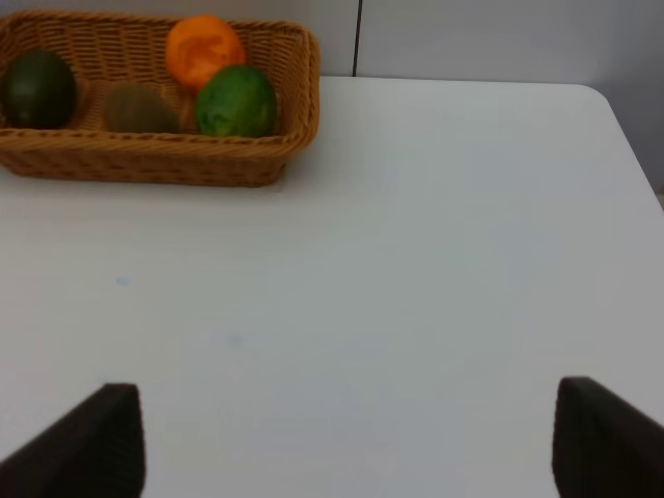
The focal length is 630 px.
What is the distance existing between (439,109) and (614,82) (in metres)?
0.199

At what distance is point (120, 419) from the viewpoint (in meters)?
0.105

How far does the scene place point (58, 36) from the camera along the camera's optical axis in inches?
23.97

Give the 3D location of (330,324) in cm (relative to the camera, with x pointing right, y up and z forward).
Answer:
(-0.3, -5.3, 45.3)

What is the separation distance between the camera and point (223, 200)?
1.749ft

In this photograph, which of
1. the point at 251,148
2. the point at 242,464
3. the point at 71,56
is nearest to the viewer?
the point at 242,464

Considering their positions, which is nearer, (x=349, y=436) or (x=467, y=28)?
(x=349, y=436)

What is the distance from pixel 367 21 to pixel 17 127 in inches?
13.23

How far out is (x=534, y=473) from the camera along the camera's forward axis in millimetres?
386

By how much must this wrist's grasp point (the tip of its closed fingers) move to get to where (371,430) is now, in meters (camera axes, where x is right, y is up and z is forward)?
(0.021, -0.083, 0.280)

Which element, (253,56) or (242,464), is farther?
(253,56)

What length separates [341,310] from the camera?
46.1 cm

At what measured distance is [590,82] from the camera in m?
0.676

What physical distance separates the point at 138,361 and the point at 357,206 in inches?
8.58

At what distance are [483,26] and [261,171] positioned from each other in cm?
28.1

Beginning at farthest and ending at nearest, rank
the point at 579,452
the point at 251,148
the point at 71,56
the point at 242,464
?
the point at 71,56, the point at 251,148, the point at 242,464, the point at 579,452

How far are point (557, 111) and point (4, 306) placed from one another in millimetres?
529

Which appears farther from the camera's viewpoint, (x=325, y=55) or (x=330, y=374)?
(x=325, y=55)

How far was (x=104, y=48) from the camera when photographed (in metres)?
0.615

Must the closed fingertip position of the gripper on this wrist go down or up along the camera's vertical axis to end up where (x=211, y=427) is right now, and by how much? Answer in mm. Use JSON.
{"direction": "down", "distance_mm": 81}

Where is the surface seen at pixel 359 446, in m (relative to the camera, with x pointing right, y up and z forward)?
(0.015, -0.121, 0.392)

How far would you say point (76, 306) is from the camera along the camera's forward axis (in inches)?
17.80

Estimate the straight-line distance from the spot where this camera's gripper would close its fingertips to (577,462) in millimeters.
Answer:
41

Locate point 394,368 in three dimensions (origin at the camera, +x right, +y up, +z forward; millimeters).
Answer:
(41, -80, 430)

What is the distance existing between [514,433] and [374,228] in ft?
0.640

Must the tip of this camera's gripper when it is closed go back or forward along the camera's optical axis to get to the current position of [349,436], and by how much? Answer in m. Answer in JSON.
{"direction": "forward", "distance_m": 0.276}

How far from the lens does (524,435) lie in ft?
1.321
